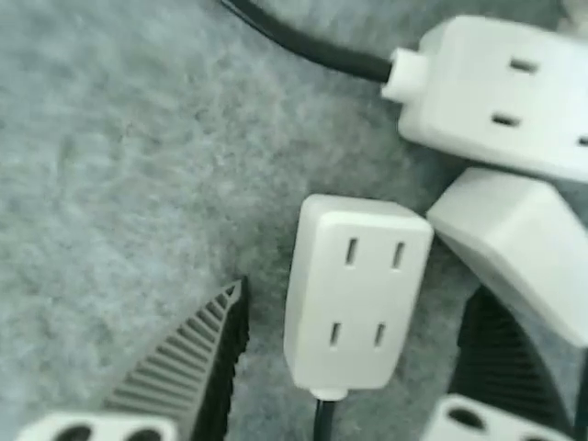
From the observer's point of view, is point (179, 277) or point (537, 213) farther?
point (179, 277)

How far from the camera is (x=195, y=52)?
100 mm

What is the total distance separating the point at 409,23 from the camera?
106 mm

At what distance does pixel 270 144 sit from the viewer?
0.108 m

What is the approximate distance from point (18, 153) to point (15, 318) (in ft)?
0.147

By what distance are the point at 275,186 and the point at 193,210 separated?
0.074ft

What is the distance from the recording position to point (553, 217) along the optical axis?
0.093m

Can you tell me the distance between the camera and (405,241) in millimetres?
96

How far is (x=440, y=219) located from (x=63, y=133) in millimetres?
96

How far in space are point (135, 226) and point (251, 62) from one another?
2.03 inches

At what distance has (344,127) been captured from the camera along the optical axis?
110 millimetres

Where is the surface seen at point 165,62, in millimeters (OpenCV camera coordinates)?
(-30, -38, 100)

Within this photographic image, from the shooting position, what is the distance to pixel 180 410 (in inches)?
3.02

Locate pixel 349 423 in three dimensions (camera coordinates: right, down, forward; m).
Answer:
(0.019, 0.066, 0.136)

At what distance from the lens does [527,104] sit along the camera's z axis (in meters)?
0.093

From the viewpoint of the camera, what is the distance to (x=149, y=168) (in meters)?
0.106

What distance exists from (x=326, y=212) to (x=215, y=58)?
0.153 ft

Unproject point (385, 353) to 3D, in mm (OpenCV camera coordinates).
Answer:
(23, 33, 105)

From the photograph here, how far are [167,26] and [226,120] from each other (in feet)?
0.082
